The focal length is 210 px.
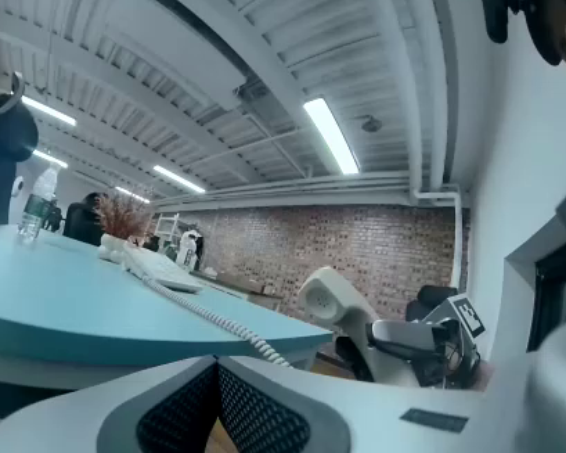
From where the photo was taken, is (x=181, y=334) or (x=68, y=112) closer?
(x=181, y=334)

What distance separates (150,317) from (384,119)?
110.90 inches

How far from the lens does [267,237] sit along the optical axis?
12.656 feet

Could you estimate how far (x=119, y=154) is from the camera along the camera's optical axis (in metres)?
3.593

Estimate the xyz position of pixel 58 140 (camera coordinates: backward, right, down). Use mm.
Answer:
(-2590, -4336, -2009)

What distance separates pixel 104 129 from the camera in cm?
275.0

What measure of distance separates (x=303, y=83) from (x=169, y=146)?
2.686m

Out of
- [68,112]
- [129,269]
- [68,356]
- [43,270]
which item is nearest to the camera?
[68,356]

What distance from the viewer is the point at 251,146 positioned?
3.216 m

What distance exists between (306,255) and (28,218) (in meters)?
3.291

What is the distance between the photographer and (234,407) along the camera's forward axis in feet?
0.237

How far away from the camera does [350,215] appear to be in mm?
3253

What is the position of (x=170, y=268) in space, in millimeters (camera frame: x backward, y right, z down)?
(-474, -284, 105)

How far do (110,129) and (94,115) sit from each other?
0.382 meters

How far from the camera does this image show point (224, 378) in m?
0.081

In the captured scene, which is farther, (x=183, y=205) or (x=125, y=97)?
(x=183, y=205)

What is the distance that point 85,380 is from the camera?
0.279ft

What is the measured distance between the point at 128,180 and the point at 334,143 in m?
4.658

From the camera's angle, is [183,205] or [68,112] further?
[183,205]

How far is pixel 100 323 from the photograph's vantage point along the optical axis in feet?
0.393

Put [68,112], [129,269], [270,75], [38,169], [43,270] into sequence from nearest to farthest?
[43,270]
[129,269]
[270,75]
[68,112]
[38,169]

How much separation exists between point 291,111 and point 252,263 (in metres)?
2.616

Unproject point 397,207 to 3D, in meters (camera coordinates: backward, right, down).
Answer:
(-2.968, 1.623, -0.291)
